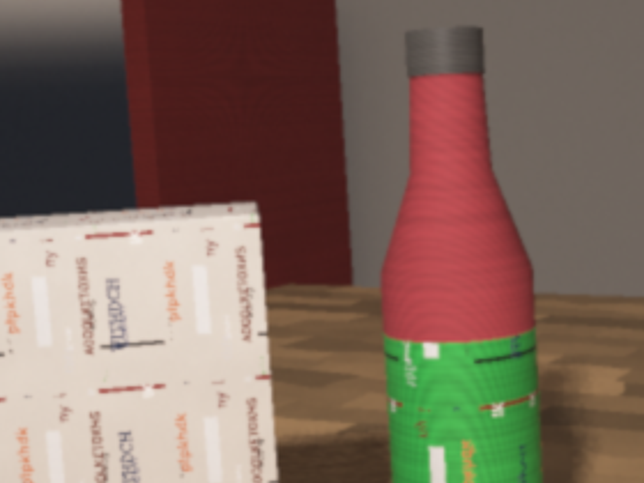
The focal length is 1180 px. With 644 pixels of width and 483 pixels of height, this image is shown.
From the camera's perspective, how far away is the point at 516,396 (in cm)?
44.2

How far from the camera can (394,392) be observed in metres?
0.454

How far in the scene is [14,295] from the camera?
0.392 metres

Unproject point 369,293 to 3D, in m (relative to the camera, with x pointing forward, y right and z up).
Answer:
(1.380, 0.055, -0.061)

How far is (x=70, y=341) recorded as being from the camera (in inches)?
15.52

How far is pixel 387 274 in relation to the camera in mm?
451

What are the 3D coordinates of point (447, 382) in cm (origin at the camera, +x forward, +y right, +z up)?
(43.7, 4.7, -5.3)

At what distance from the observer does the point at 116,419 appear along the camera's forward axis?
1.305 ft

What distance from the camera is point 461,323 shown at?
43.3cm

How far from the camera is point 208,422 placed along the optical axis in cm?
40.0

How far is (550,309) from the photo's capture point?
1.182 m
